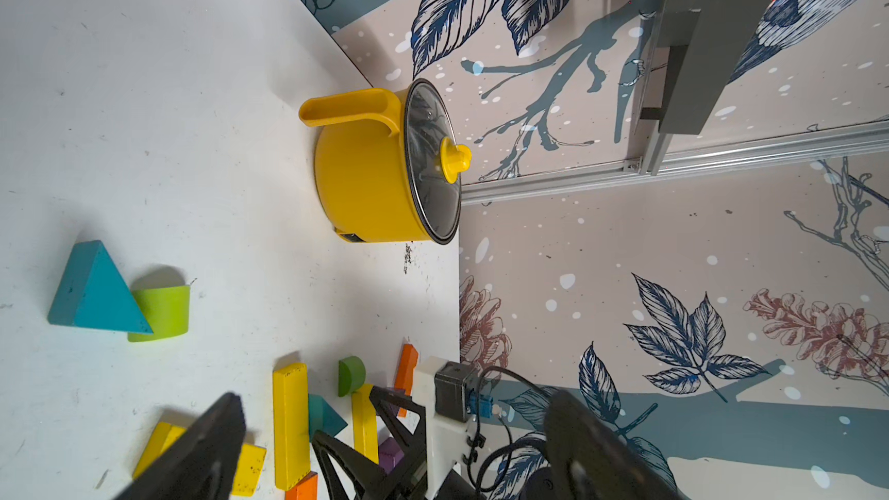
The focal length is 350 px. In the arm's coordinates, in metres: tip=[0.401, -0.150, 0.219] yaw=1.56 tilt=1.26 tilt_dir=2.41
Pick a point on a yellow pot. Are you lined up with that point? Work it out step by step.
Yellow pot: at (390, 161)
Going straight down, the gripper lands at: (44, 372)
Offset right in the image ≈ 0.173 m
Offset up in the image ≈ 0.163 m
Image right, in the arm's axes = (cos(yaw), sin(yaw)) = (cos(1.56), sin(1.56)) = (0.011, 1.000)
Image up, in the arm's axes = (-sin(yaw), cos(yaw)) = (-1.000, 0.011)
Move = offset right × image right + offset up × image up = 0.173 × (0.011, 1.000) + 0.163 × (-1.000, 0.011) = (-0.161, 0.175) m
Target = tip + move = (0.401, -0.150) + (-0.161, 0.175) = (0.240, 0.025) m
Distance to move = √((-0.161)² + 0.175²) = 0.238 m
Lined up (within 0.02 m)? 0.238 ≥ 0.02, so no
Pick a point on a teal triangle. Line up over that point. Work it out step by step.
Teal triangle: at (95, 302)
Going straight down, the gripper lands at: (44, 372)
Offset right in the image ≈ 0.001 m
Offset up in the image ≈ 0.032 m
Image right, in the arm's axes = (cos(yaw), sin(yaw)) = (cos(1.56), sin(1.56)) = (0.011, 1.000)
Image up, in the arm's axes = (-sin(yaw), cos(yaw)) = (-1.000, 0.011)
Move = offset right × image right + offset up × image up = 0.001 × (0.011, 1.000) + 0.032 × (-1.000, 0.011) = (-0.032, 0.001) m
Target = tip + move = (0.401, -0.150) + (-0.032, 0.001) = (0.369, -0.149) m
Distance to move = √((-0.032)² + 0.001²) = 0.032 m
Lined up before the move (within 0.02 m)? 0.032 ≥ 0.02, so no
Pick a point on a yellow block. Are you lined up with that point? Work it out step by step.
Yellow block: at (290, 397)
Going straight down, the gripper lands at: (44, 372)
Offset right in the image ≈ 0.171 m
Offset up in the image ≈ -0.033 m
Image right, in the arm's axes = (cos(yaw), sin(yaw)) = (cos(1.56), sin(1.56)) = (0.011, 1.000)
Image up, in the arm's axes = (-sin(yaw), cos(yaw)) = (-1.000, 0.011)
Move = offset right × image right + offset up × image up = 0.171 × (0.011, 1.000) + (-0.033) × (-1.000, 0.011) = (0.035, 0.171) m
Target = tip + move = (0.401, -0.150) + (0.035, 0.171) = (0.436, 0.021) m
Distance to move = √(0.035² + 0.171²) = 0.175 m
Lined up (within 0.02 m)? 0.175 ≥ 0.02, so no
